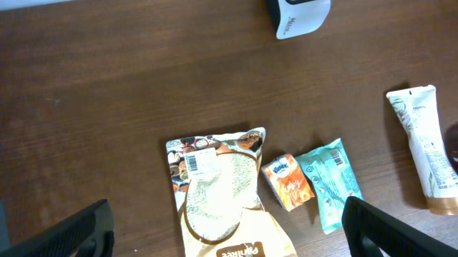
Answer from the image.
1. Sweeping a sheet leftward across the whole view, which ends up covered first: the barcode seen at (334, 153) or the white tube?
The white tube.
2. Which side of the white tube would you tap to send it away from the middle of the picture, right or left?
Left.
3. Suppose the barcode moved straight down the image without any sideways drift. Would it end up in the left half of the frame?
No.
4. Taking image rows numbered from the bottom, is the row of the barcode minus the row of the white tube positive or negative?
Negative.
